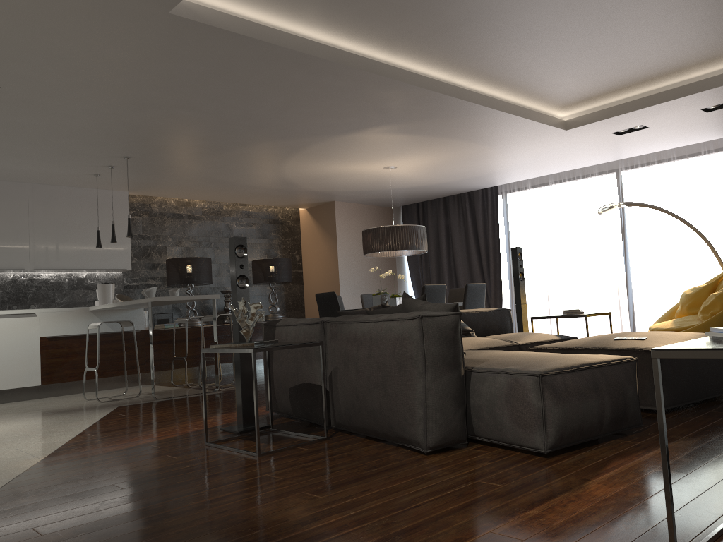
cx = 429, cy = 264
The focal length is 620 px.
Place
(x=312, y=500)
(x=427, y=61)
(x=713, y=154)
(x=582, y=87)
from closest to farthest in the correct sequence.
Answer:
(x=312, y=500) → (x=427, y=61) → (x=582, y=87) → (x=713, y=154)

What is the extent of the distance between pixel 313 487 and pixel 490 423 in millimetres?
916

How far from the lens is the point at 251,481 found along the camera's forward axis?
2736 millimetres

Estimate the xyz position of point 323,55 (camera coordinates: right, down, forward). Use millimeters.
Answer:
(-742, -1469, 4355)

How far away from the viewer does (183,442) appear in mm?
3751

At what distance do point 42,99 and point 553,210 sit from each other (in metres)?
6.66

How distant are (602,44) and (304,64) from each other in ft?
7.62

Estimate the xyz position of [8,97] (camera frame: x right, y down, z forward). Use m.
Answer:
(-3.16, -1.26, 4.66)

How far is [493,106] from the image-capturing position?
18.8ft

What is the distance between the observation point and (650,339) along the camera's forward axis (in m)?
3.94

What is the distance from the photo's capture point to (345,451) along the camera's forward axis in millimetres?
3215

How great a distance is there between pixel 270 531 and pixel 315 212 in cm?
834

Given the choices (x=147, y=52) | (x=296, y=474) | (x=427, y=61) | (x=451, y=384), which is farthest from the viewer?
(x=427, y=61)

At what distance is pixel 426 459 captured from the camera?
2917 millimetres

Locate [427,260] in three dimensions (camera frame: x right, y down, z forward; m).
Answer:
(-0.04, -0.07, 10.63)

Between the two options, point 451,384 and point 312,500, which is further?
point 451,384

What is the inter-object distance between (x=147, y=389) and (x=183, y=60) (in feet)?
14.2

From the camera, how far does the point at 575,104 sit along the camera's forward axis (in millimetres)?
6350

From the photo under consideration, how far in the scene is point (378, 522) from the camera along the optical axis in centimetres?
209

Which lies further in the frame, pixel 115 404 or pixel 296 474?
pixel 115 404

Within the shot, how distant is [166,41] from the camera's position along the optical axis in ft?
12.9

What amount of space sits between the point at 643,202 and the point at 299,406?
6.09 m

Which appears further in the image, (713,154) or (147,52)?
(713,154)
